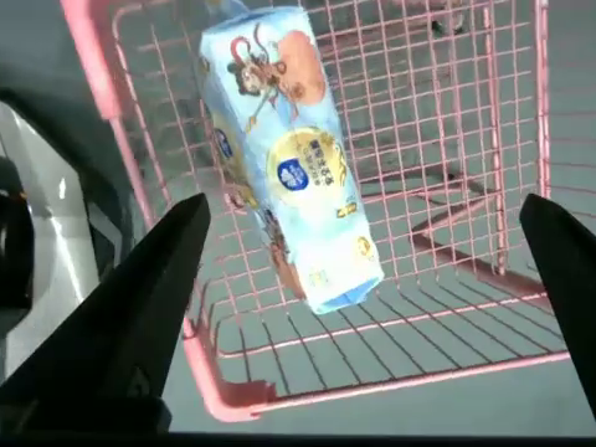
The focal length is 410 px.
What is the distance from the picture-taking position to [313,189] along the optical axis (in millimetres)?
281

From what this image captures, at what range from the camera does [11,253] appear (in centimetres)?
80.0

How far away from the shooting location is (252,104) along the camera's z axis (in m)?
0.262

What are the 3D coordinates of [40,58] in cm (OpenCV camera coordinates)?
(-50.1, -32.3, 83.1)

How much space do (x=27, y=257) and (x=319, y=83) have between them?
2.482 ft

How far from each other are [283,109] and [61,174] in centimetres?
64.3

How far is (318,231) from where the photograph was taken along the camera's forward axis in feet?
0.950

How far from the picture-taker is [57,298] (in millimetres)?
803

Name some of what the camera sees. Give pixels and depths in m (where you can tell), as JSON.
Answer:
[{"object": "glossy oblong pack", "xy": [289, 155], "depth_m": 0.272}, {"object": "pink wire cart", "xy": [541, 124]}]

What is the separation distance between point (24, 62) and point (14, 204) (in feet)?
0.932

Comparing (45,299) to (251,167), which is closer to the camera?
(251,167)

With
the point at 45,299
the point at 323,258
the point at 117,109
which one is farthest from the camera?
the point at 45,299

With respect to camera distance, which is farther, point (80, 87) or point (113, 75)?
point (80, 87)

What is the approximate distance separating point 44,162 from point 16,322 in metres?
0.310

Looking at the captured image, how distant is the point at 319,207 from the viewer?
285 mm

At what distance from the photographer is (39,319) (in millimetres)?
803

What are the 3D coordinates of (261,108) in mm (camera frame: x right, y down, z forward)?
(-23, -74, 263)

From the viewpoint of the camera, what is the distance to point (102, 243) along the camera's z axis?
856 millimetres
